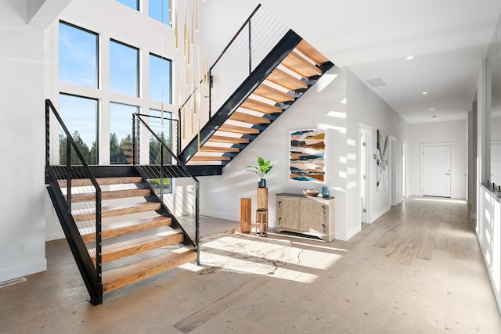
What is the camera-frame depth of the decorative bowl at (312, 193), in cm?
510.0
